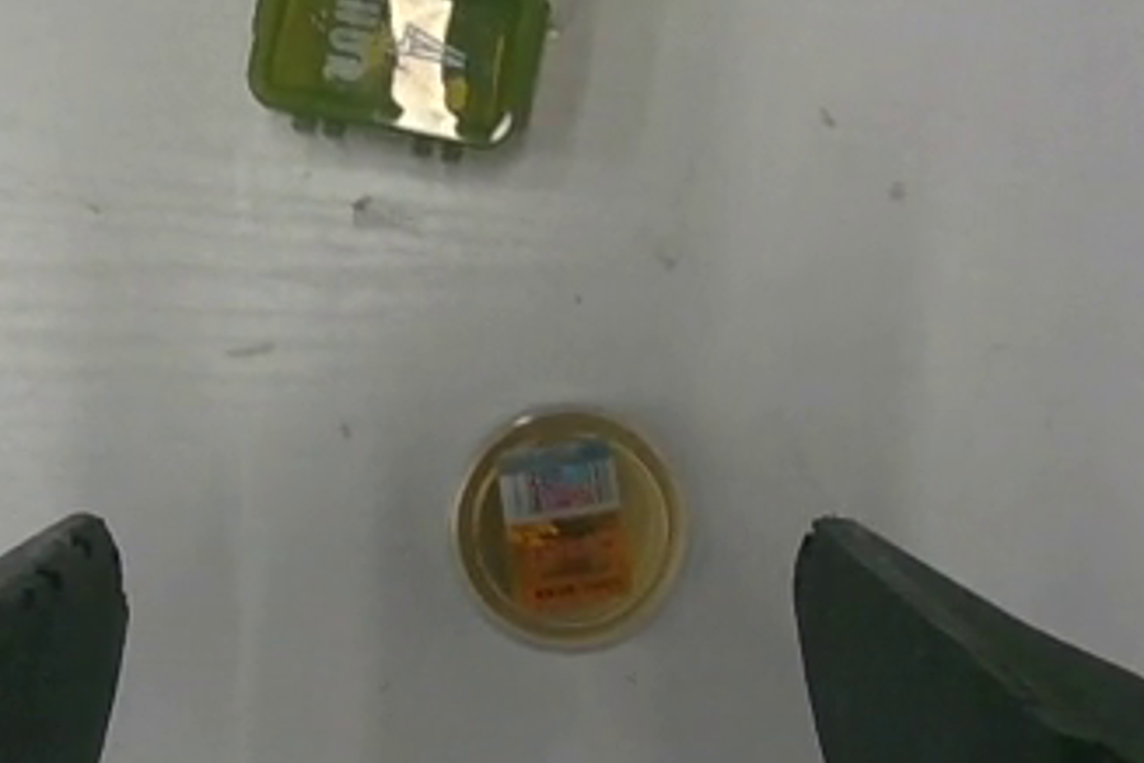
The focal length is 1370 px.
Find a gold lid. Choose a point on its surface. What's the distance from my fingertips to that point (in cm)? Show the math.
Where the fingertips would meet: at (460, 549), depth ~ 14.9 cm
Gold lid: at (565, 516), depth ~ 21.0 cm
Ahead = object depth - fingertip depth = 21.0 - 14.9 = 6.1 cm
Right of the fingertips ~ 1.5 cm
Down from the fingertips ~ 0.2 cm
Distance = sqrt(ahead**2 + right**2 + down**2) = sqrt(6.1**2 + 1.5**2 + 0.2**2) = 6.3 cm
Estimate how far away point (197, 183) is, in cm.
22.1
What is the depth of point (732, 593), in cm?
22.7
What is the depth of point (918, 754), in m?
0.113
